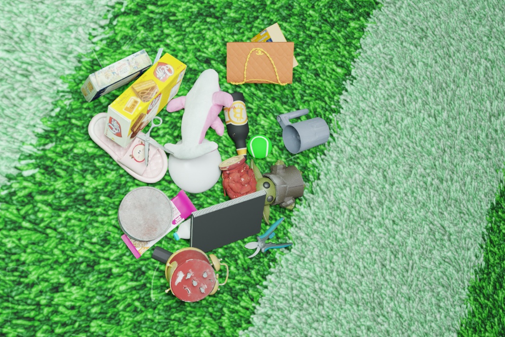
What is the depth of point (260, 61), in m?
1.152
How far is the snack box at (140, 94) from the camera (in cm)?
104.9
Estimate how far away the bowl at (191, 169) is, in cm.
115.6
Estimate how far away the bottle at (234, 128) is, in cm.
119.7
